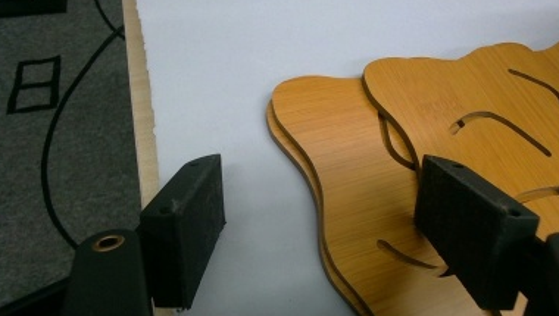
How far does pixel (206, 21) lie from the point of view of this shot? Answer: About 0.156 m from the camera.
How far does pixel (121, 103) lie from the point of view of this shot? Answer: About 0.969 m from the camera.
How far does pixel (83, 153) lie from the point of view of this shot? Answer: About 0.880 m from the camera.
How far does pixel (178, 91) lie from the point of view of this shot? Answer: About 0.133 m from the camera.
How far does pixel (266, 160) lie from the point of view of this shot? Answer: About 0.120 m from the camera.
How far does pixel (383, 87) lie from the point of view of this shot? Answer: About 0.129 m from the camera.
